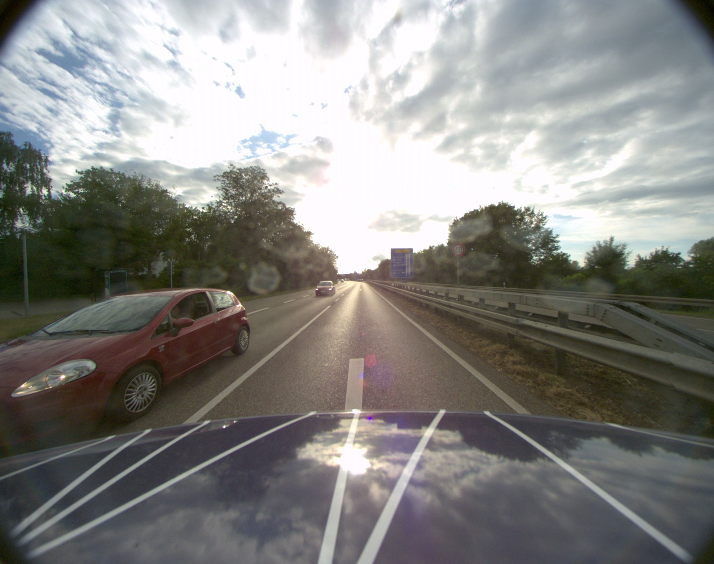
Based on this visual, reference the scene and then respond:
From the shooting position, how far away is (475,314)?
6.31 m

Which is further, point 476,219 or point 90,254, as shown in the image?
point 476,219

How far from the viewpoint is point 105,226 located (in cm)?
2644

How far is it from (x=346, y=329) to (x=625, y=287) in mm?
33762

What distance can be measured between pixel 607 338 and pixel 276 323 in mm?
9238

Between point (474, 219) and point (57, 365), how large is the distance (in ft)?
133

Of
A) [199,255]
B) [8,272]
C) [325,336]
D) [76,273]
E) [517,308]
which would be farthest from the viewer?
[199,255]

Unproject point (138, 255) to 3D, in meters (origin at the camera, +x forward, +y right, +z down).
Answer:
(28.67, -25.09, -3.30)

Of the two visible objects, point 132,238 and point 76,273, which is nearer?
point 76,273

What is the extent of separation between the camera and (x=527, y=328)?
475 cm

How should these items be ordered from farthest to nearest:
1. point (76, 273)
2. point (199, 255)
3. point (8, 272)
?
point (199, 255) > point (76, 273) > point (8, 272)

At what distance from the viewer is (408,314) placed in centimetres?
1128

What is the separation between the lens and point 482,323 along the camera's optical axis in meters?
5.65

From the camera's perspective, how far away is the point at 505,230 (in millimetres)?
30816

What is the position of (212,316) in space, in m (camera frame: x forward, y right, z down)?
(4.65, -2.71, 0.59)

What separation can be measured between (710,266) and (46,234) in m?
60.2

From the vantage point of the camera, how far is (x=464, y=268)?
136 ft

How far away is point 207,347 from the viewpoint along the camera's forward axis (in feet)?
13.6

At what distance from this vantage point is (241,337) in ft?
17.7

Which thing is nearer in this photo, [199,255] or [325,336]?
[325,336]

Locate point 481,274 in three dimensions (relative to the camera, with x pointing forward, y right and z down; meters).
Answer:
(36.13, 17.75, -1.50)

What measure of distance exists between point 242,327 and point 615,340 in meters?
5.87

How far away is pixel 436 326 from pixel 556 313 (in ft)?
15.0
